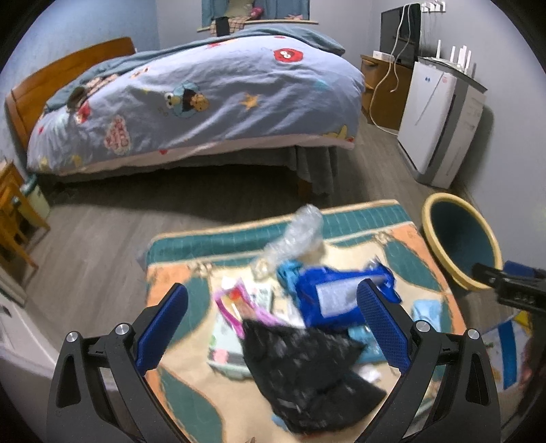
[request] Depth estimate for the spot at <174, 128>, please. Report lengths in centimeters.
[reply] ~54 cm
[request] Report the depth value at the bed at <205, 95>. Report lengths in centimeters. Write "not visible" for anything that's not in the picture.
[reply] ~48 cm
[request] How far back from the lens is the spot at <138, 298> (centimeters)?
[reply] ~51 cm
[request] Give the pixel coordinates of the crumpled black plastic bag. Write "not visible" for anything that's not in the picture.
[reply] <307, 368>
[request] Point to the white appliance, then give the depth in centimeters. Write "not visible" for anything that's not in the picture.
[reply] <440, 123>, 59 cm
